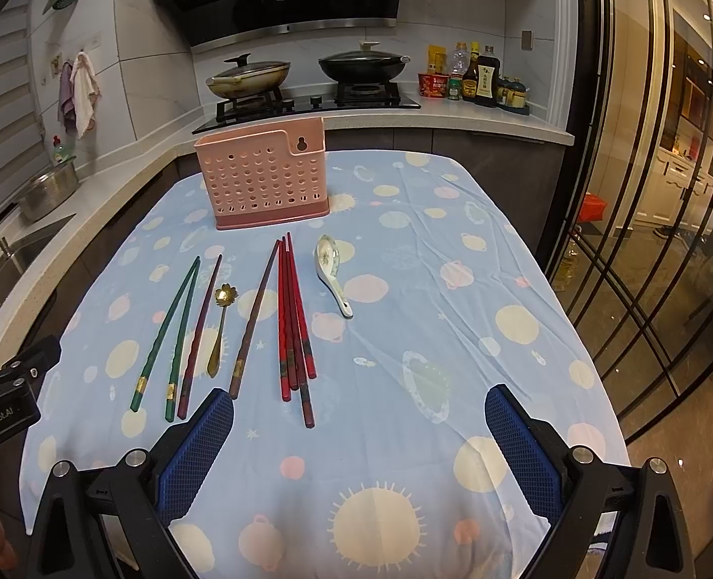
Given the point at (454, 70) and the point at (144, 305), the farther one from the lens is the point at (454, 70).
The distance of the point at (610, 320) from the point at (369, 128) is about 1.439 m.
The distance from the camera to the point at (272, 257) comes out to 0.393 m.
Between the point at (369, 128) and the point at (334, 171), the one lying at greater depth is the point at (369, 128).
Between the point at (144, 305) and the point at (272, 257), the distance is 0.188 m.
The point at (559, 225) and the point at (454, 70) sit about 0.815 m from each other.
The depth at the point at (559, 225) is 1.077 m.
